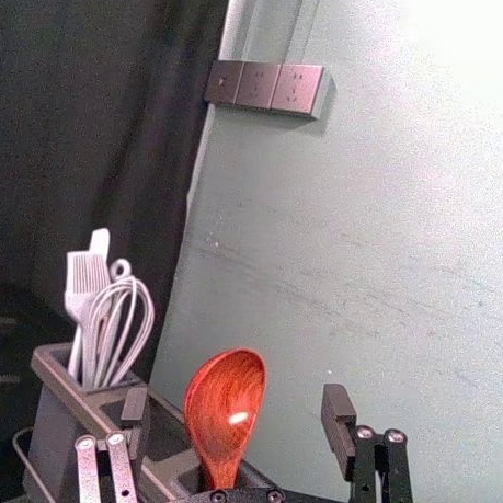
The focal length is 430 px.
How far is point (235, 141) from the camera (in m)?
0.929
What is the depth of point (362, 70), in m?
0.759
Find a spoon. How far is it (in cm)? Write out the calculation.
Position in the image: (225, 390)
Edge pixels: (201, 464), (240, 348)
Apparent size = sqrt((240 - 201)^2 + (464 - 348)^2) = 122 px
True size: about 6.9 cm
Depth = focal length * true size / apparent size = 430 * 6.9 / 122 = 24.3 cm
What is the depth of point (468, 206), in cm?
65.4
